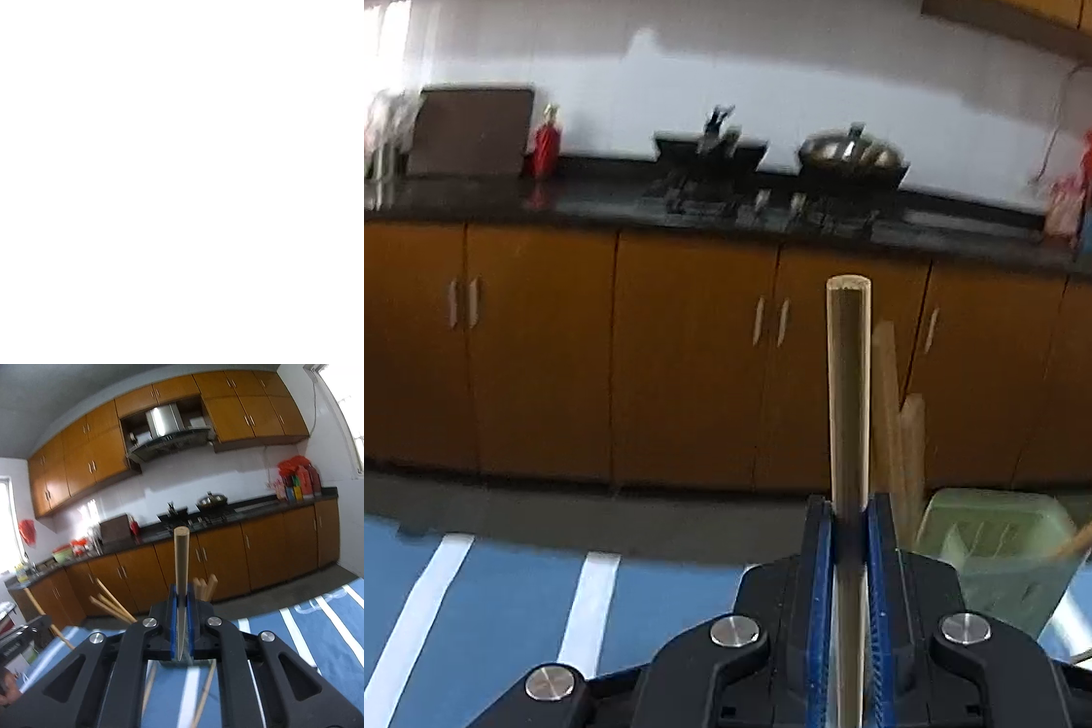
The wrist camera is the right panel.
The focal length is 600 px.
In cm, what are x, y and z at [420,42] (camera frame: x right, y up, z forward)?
(-111.9, 106.4, 165.4)

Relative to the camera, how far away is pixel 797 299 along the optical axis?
1443 mm

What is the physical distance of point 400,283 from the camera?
53.64 inches

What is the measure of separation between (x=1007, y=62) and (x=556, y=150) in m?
1.557

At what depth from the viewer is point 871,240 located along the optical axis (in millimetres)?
1404

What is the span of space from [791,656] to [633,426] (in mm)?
1501

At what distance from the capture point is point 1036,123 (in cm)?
183.3

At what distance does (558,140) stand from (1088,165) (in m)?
1.840

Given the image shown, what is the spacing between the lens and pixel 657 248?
1.379m

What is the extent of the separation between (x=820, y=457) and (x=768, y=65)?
1.223 metres

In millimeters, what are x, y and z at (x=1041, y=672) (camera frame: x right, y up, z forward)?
(37, -39, 60)

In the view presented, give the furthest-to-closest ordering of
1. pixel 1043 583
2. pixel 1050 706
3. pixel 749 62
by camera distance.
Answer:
pixel 749 62 > pixel 1043 583 > pixel 1050 706

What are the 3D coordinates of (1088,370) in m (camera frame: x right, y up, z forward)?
(1.069, -0.021, 1.558)

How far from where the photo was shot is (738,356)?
148.7cm

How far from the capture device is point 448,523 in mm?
1435

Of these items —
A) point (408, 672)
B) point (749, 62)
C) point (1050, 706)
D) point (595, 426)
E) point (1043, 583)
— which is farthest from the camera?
point (749, 62)

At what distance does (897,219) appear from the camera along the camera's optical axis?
175.3cm

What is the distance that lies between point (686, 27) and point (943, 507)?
1.800 metres

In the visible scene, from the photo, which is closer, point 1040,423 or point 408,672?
point 408,672

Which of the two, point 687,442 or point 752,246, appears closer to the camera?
point 752,246

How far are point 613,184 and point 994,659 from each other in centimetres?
179.7

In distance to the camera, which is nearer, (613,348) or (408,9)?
(613,348)

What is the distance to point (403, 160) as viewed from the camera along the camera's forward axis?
1731mm
